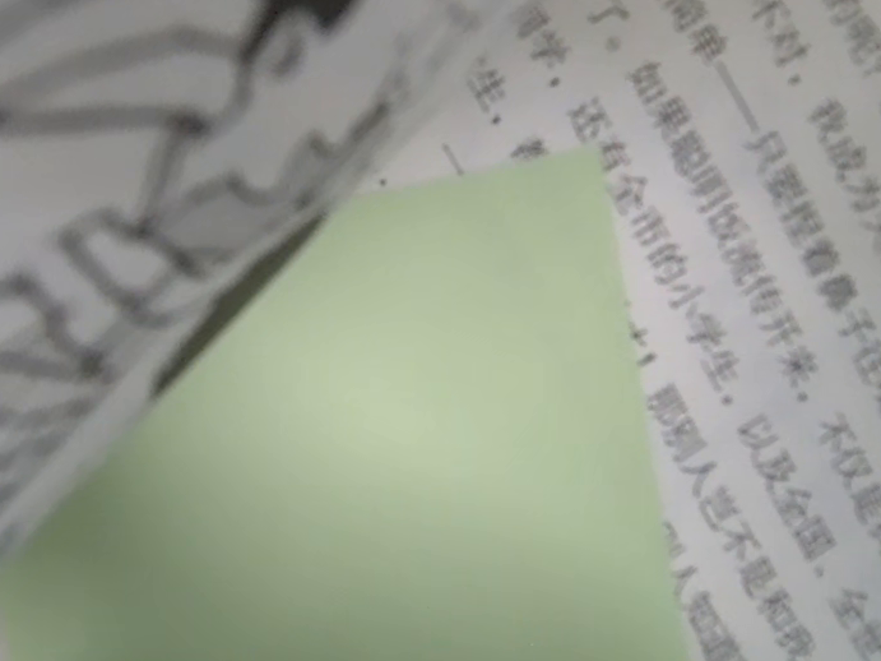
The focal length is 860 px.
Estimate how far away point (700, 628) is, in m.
0.103
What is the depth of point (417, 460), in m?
0.101
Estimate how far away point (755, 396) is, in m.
0.103
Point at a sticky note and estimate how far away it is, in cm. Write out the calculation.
Location: (366, 554)
Edges: (7, 645), (660, 522)
Span in the image = √((660 - 7)² + (645 - 522)²) = 664 px
Physical span ≈ 7.8 cm
Depth = focal length · physical span / span in the image = 860 · 7.8 / 664 = 10.1 cm
